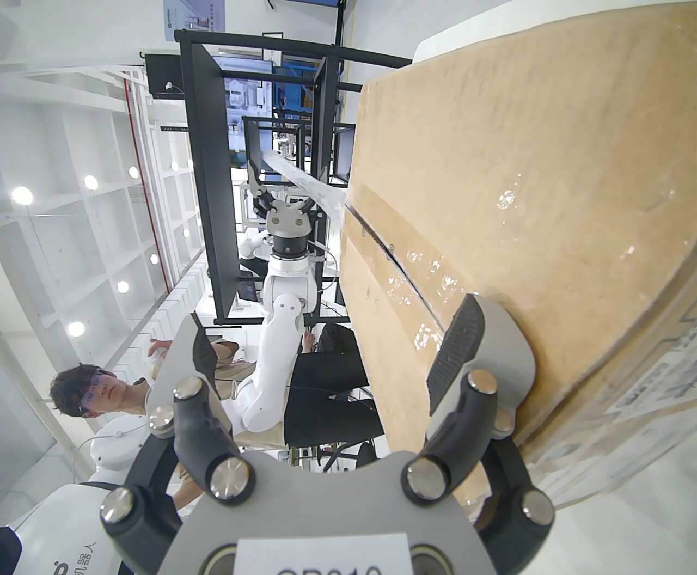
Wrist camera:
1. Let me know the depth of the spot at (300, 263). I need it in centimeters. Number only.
47.6
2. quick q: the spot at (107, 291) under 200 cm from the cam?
nope
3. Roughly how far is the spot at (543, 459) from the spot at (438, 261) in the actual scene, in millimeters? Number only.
88
